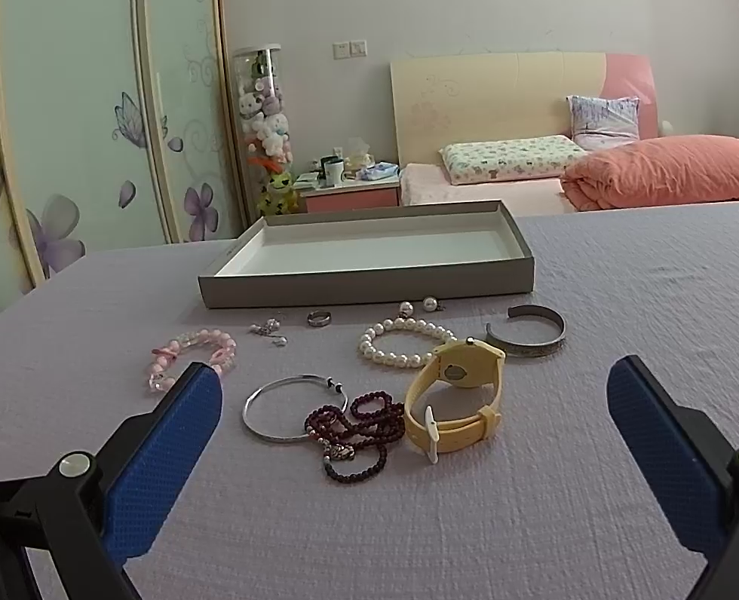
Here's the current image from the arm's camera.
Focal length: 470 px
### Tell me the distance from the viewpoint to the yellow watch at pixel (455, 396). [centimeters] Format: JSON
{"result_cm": 29}

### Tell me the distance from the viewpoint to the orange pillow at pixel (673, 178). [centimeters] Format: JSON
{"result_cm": 110}

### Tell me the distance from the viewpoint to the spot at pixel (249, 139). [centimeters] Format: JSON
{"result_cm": 214}

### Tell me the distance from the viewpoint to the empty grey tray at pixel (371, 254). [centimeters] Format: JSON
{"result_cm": 53}

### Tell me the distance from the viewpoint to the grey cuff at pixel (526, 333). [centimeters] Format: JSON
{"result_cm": 34}

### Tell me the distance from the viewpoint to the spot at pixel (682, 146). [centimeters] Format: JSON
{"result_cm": 116}

